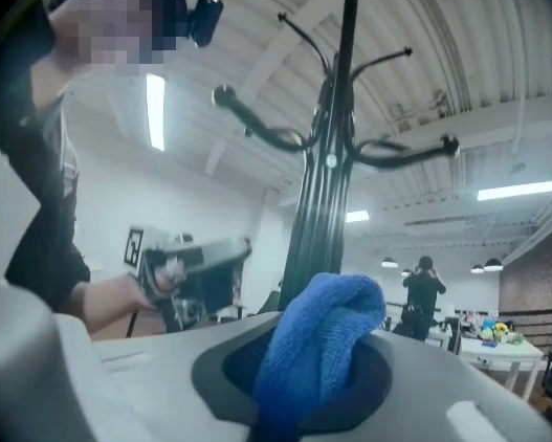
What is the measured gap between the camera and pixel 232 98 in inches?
4.92

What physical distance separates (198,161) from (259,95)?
1.52 m

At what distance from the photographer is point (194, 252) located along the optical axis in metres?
0.16

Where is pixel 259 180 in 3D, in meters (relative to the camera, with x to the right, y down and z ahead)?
(-0.339, -0.802, 3.141)

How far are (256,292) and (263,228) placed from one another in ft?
4.20

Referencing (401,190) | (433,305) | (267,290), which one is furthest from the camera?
(267,290)

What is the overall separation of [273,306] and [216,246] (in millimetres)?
2006

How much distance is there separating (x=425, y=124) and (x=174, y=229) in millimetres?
3528

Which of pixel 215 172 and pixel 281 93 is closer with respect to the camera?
pixel 281 93

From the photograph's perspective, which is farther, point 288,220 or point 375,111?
point 288,220

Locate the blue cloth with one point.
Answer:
(321, 332)

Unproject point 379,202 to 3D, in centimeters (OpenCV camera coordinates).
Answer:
(206.2, -40.3, 278.2)

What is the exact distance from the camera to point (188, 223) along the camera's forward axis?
2.40m

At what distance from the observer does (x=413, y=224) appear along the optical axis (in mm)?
2723

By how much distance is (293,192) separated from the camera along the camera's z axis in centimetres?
288.4

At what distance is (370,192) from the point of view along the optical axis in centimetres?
258.7

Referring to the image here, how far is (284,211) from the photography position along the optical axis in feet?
11.35

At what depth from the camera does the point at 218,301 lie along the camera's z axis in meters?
0.20
